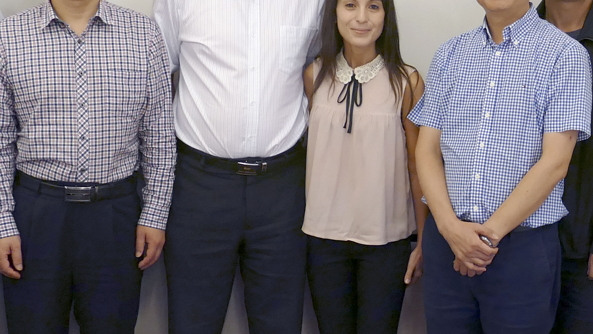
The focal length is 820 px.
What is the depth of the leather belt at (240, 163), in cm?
214.0
